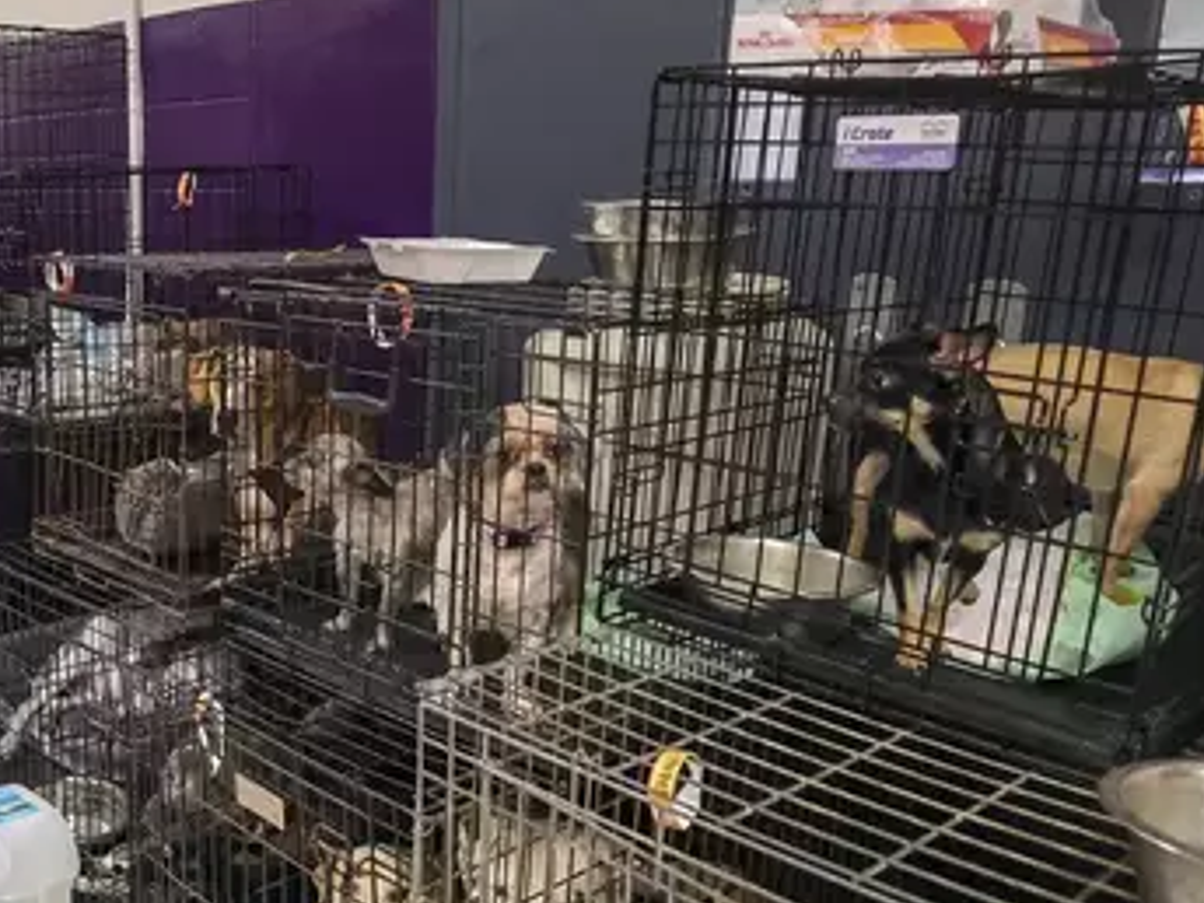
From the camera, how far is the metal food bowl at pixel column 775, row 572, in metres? 1.50 m
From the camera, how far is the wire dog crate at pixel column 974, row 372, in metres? 1.34 m
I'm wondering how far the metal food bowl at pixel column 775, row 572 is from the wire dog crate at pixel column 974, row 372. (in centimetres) 27 cm
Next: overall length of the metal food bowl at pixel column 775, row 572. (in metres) 0.18 m
